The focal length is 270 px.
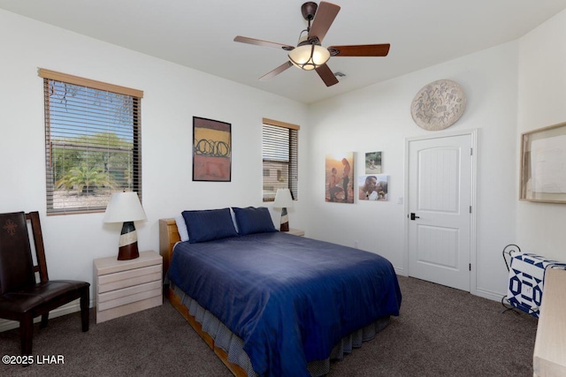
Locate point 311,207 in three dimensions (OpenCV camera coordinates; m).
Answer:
(0.56, 0.38, 5.16)

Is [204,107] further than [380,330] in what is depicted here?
Yes

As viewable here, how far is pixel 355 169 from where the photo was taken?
4.45 metres

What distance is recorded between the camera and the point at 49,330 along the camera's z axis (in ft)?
8.00

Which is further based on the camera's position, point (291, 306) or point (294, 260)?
point (294, 260)

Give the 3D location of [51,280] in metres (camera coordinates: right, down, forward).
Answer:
(-2.26, 0.90, 2.60)

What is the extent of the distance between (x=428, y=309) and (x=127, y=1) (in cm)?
419

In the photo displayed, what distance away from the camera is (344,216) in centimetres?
460

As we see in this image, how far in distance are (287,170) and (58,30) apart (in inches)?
139

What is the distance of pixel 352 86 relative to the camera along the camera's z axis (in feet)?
14.0

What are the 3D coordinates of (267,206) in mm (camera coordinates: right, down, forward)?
(-266, 304, 4570)

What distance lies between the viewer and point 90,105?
9.70 feet

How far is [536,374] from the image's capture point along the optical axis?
0.64 metres

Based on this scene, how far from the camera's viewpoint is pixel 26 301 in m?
1.99

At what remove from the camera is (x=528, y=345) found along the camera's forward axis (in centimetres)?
223

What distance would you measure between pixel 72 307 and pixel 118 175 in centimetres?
148

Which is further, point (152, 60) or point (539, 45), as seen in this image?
point (152, 60)

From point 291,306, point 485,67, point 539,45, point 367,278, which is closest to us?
point 291,306

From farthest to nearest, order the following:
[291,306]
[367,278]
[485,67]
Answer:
[485,67] → [367,278] → [291,306]

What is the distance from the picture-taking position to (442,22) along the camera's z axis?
2.61m

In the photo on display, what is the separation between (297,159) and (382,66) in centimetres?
214

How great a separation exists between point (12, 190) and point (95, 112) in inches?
42.7

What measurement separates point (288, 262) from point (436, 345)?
1.42m
